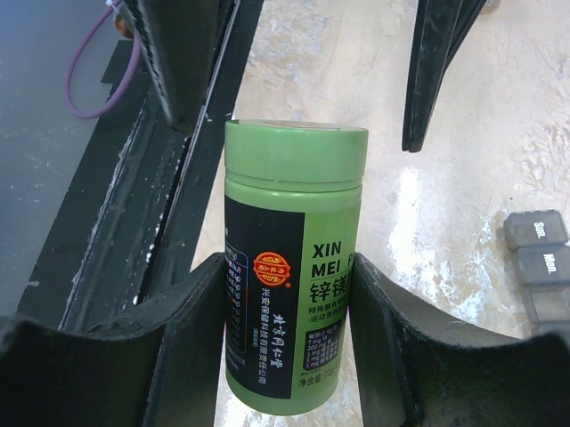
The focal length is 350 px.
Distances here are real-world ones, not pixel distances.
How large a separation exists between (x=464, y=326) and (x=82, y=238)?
0.35 meters

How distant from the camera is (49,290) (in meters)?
0.32

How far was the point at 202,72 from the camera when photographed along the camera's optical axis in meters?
0.14

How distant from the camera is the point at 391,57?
0.38m

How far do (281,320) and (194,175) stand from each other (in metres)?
0.27

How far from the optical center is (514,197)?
0.992 ft

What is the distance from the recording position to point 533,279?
0.26m

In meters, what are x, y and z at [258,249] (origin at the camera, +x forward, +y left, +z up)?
(0.113, 0.011, -0.010)

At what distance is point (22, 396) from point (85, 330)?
1.041 ft

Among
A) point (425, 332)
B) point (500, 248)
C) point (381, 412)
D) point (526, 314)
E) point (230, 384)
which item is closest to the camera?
point (425, 332)

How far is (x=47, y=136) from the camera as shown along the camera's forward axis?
0.39 meters

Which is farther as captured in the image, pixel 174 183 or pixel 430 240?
pixel 174 183

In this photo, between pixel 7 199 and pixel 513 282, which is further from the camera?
pixel 7 199

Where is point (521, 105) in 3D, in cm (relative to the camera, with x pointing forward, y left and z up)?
(33.4, -22.1, 10.9)

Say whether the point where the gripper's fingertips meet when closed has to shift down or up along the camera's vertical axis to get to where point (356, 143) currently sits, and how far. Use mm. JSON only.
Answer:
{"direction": "up", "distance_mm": 41}

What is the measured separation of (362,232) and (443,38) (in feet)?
0.75

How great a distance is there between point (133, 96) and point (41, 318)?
24.7 cm

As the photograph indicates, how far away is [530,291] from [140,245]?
1.085 feet

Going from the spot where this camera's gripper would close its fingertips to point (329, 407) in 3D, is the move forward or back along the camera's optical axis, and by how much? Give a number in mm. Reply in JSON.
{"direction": "forward", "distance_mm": 114}

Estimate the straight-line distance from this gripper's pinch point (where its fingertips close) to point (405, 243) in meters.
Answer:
0.18

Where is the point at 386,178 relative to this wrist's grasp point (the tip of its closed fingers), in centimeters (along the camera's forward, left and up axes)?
(17.5, -8.9, 5.5)

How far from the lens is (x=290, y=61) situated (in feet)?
1.28

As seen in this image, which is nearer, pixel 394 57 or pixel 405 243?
pixel 405 243

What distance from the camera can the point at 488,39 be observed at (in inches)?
14.45

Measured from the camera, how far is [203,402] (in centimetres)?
10.3

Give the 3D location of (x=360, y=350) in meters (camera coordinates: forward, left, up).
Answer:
(0.121, -0.024, -0.046)

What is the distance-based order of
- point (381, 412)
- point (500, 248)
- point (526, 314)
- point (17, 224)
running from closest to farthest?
point (381, 412), point (526, 314), point (500, 248), point (17, 224)
